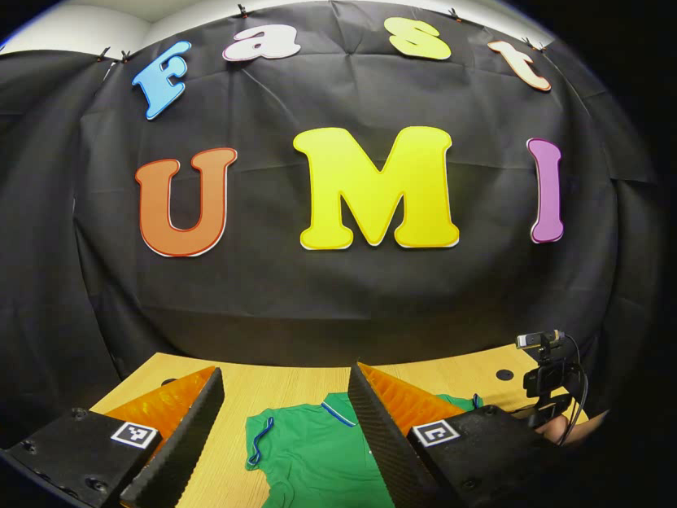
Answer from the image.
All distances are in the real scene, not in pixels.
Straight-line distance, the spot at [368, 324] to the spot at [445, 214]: 0.323m.
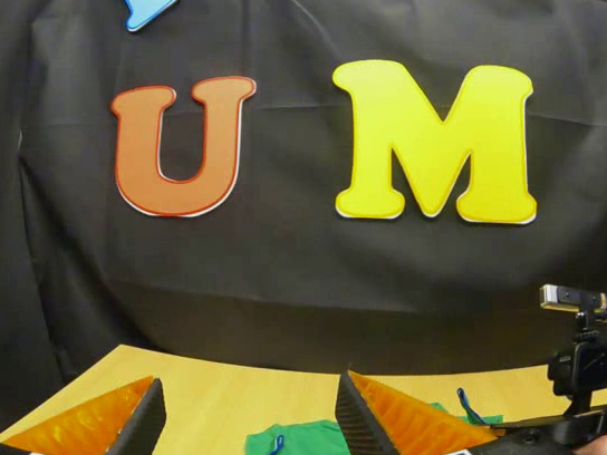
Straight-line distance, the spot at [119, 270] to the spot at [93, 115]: 0.357m.
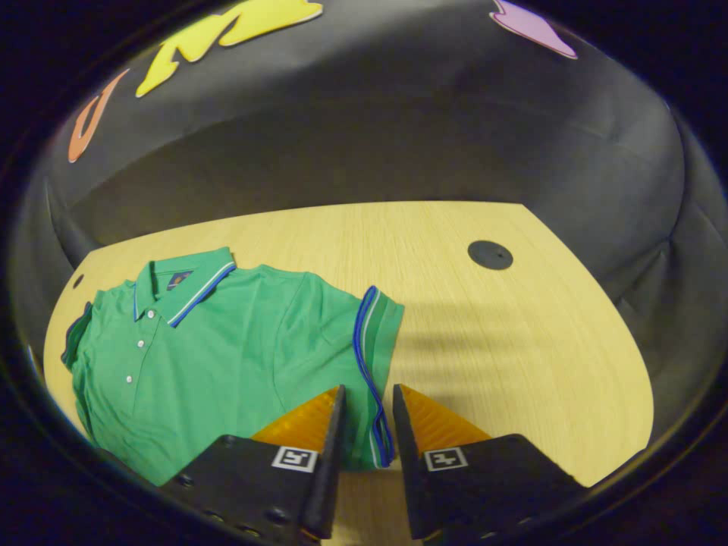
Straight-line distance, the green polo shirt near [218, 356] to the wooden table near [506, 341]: 0.237m.
